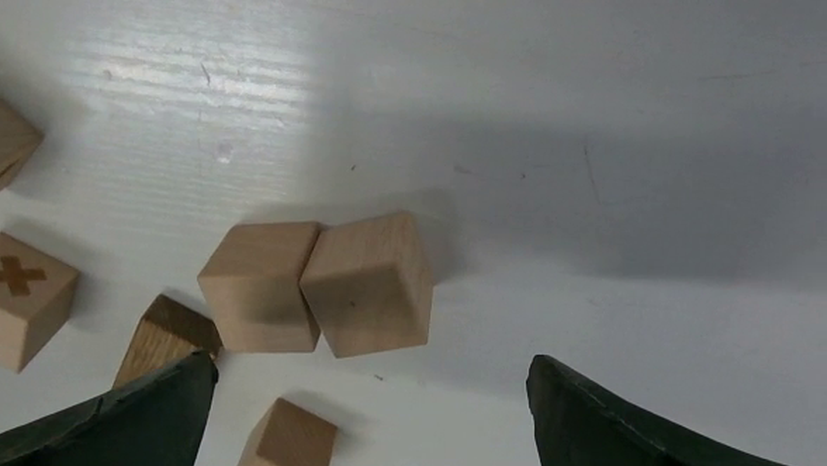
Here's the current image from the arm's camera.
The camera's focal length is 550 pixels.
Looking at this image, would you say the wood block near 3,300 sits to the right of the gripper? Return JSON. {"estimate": false}
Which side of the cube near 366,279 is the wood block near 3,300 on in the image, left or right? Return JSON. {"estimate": "left"}
